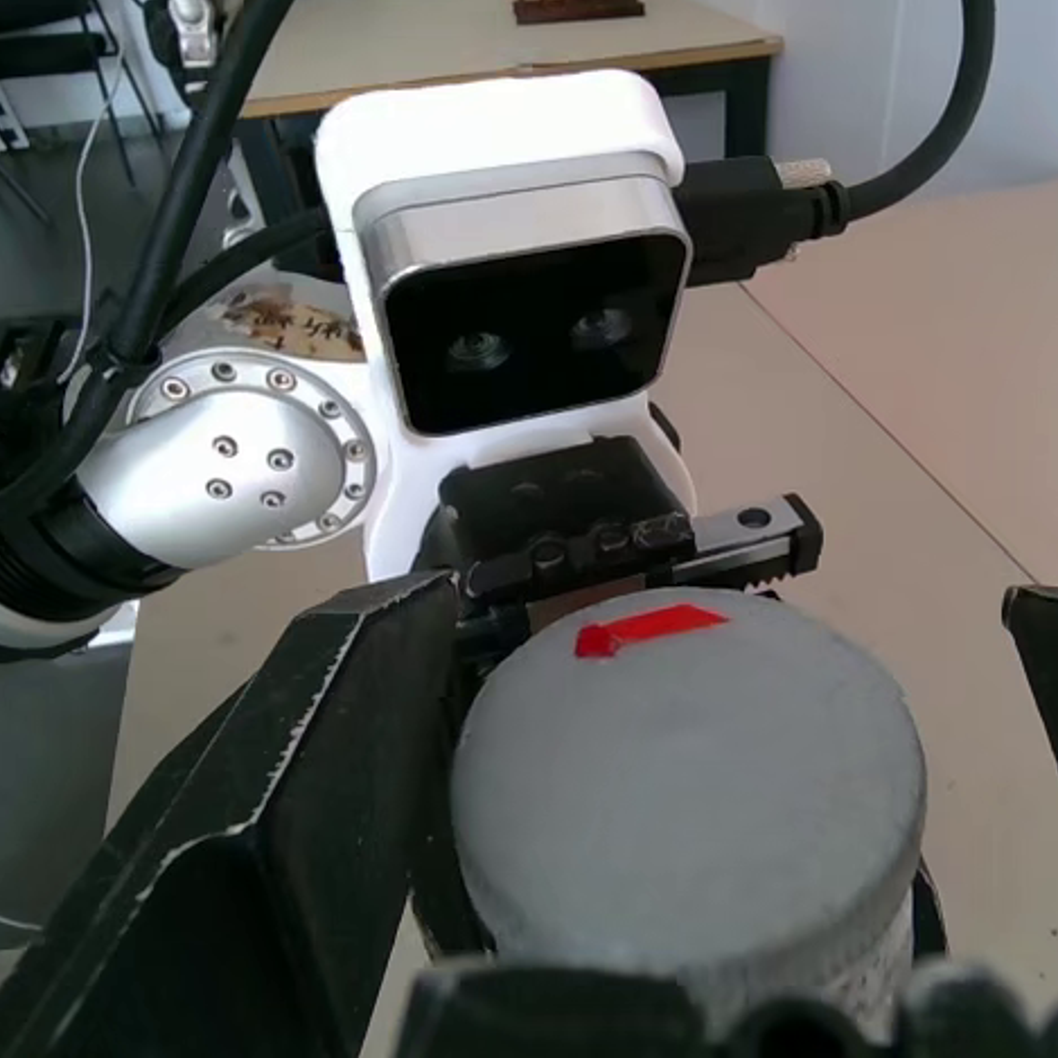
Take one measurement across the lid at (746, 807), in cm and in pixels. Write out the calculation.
Real size ~ 4.3 cm
Endpoints: (451, 773), (922, 828)
Apparent size = sqrt((922 - 451)**2 + (828 - 773)**2) = 474 px
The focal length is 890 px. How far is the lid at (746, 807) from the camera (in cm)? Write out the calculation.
Depth = focal length * real size / apparent size = 890 * 4.3 / 474 = 8.1 cm
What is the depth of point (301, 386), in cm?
18.4
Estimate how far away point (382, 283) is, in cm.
10.1
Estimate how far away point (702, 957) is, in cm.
6.8
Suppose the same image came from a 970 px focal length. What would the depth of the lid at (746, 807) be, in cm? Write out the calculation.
Depth = focal length * real size / apparent size = 970 * 4.3 / 474 = 8.8 cm
